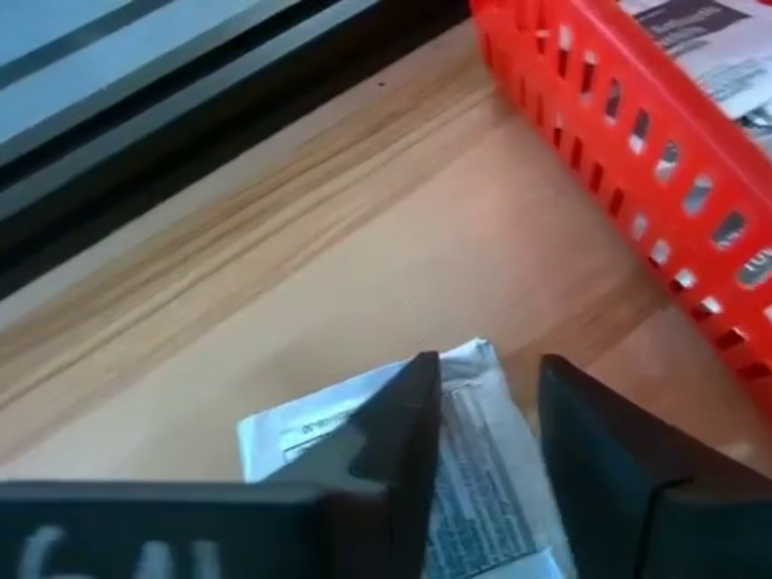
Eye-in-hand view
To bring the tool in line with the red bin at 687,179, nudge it right.
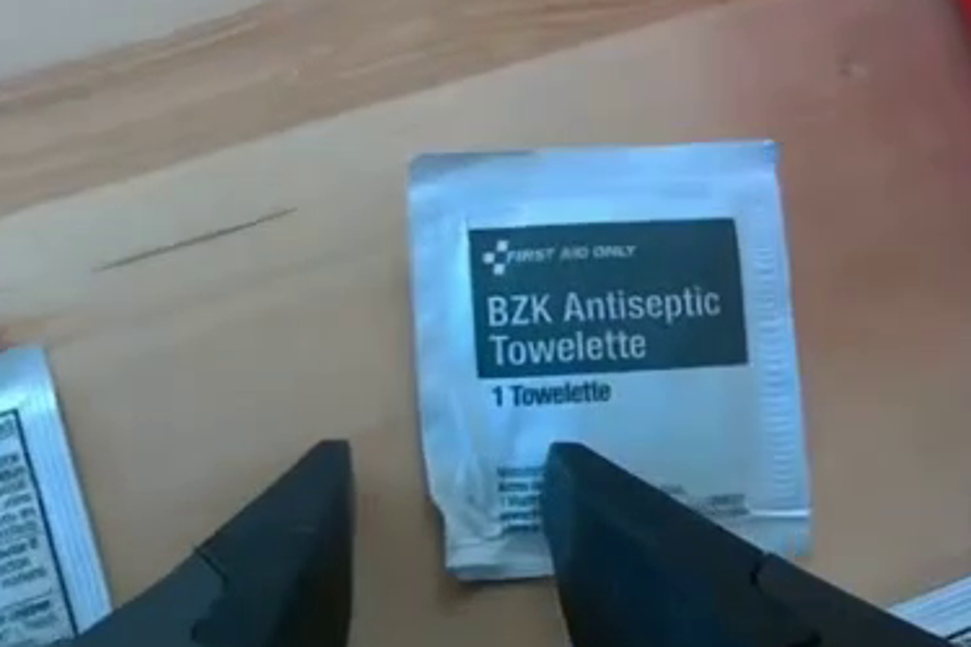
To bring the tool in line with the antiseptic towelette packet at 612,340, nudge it right.
